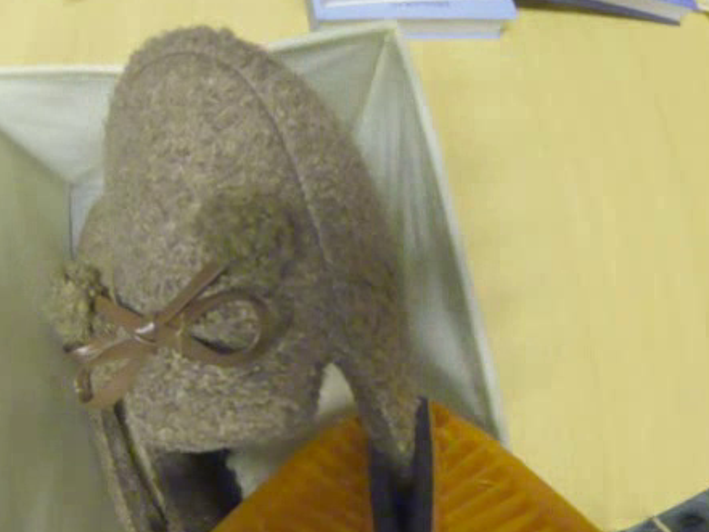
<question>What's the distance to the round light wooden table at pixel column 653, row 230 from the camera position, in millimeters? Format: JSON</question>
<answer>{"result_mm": 384}</answer>
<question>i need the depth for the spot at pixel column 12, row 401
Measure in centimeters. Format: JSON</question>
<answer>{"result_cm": 17.9}</answer>
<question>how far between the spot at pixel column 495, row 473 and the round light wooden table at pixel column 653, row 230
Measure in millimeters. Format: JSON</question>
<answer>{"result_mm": 362}</answer>
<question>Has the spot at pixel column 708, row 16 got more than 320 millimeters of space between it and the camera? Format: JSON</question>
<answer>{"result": true}</answer>
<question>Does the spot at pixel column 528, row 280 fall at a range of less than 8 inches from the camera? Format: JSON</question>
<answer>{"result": false}</answer>
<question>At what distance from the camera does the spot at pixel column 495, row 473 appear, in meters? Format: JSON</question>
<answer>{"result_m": 0.105}</answer>
